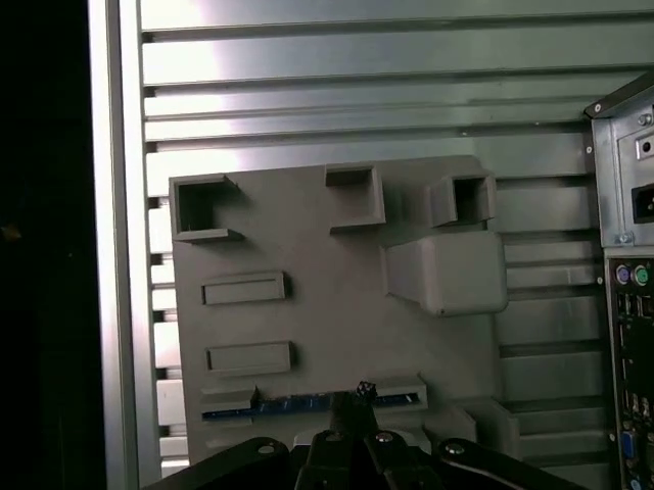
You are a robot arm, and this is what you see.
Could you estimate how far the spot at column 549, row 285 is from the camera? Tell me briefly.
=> It's roughly 286 millimeters from the lens.
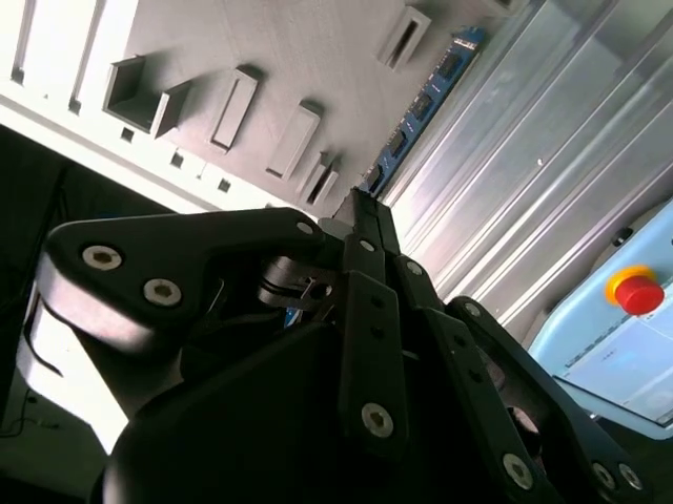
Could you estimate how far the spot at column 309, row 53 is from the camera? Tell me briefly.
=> It's roughly 272 millimeters from the lens.
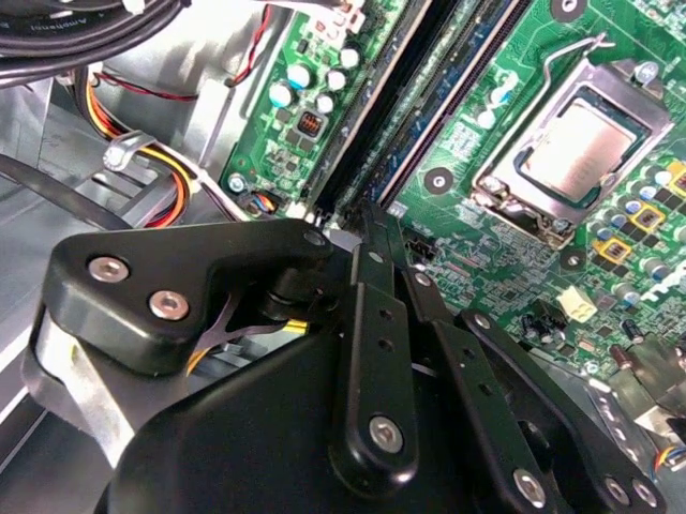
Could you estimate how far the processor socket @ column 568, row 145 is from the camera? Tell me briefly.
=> It's roughly 162 millimeters from the lens.
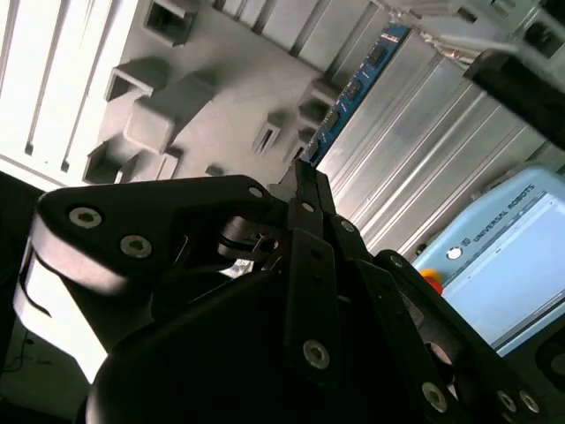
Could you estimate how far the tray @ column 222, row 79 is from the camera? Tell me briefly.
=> It's roughly 336 millimeters from the lens.
